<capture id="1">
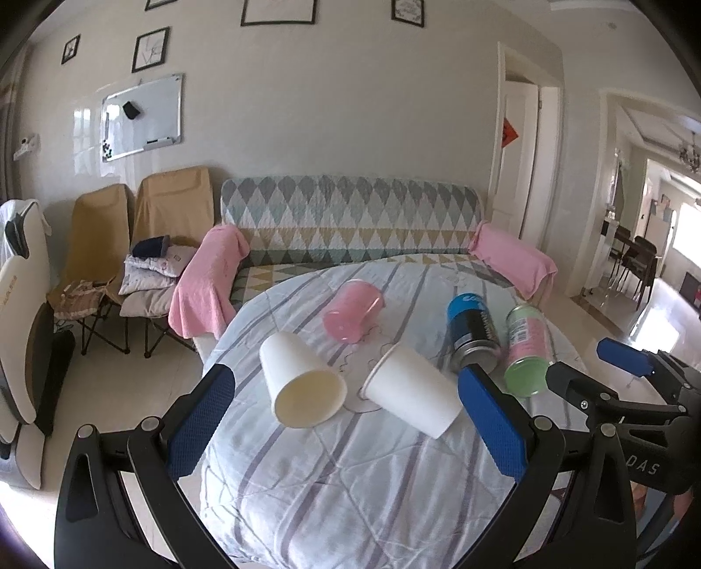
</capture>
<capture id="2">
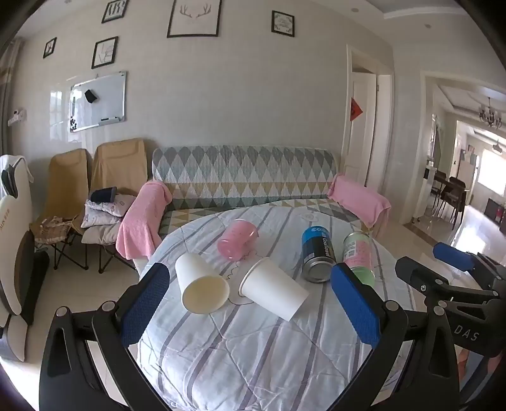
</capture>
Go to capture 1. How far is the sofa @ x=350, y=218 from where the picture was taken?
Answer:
54.9 inches.
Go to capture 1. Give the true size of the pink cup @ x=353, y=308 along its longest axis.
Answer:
3.5 inches.
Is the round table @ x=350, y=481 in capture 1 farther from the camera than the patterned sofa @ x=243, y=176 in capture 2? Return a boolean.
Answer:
False
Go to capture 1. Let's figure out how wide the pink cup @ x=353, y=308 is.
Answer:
2.5 inches.
